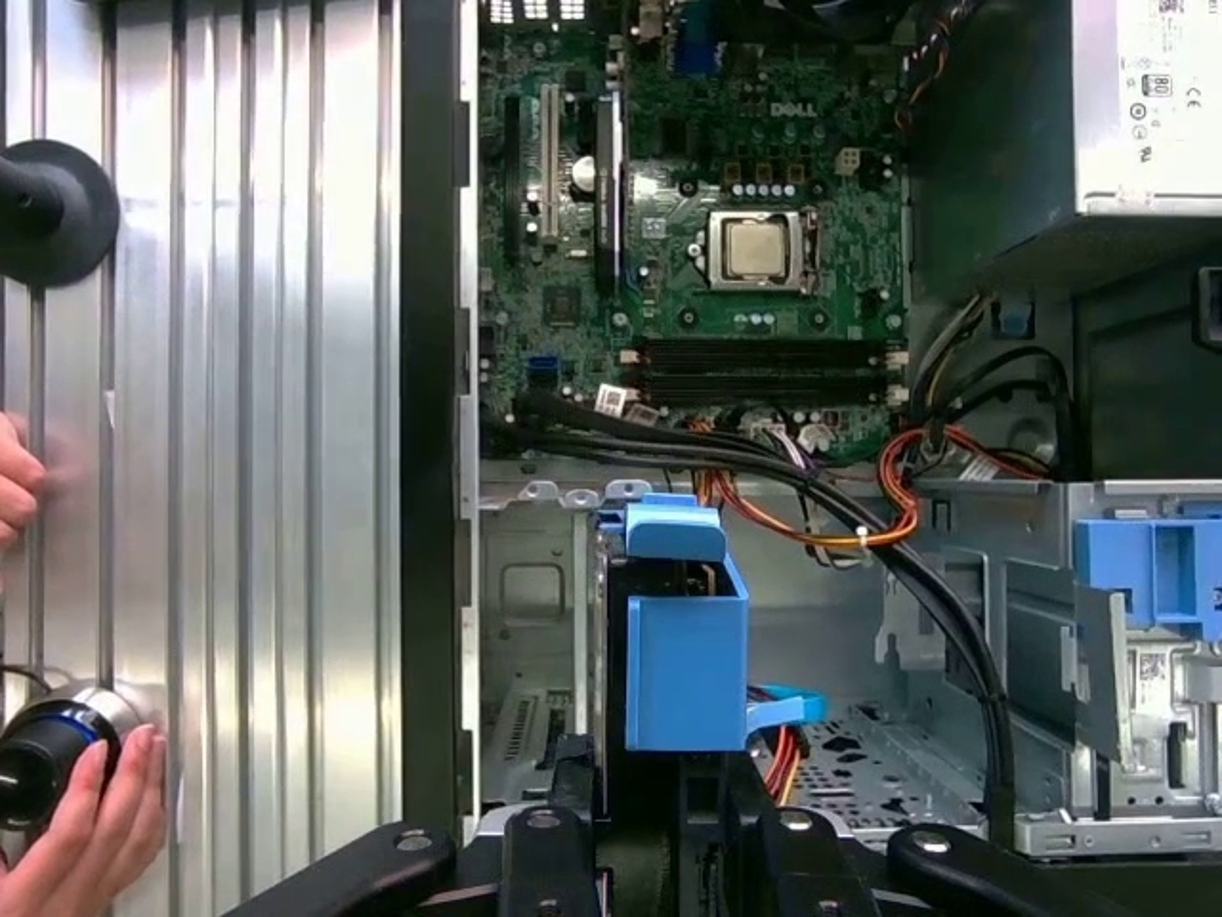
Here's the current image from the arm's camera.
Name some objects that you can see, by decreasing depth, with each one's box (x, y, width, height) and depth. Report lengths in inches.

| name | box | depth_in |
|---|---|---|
| green motherboard | [479, 25, 426, 432] | 16.9 |
| black cable bundle | [909, 315, 172, 166] | 16.9 |
| black round base | [0, 139, 120, 148] | 16.9 |
| silver CPU processor | [693, 210, 124, 84] | 16.8 |
| black round base | [0, 692, 126, 139] | 15.2 |
| black cable bundle | [485, 394, 531, 454] | 14.5 |

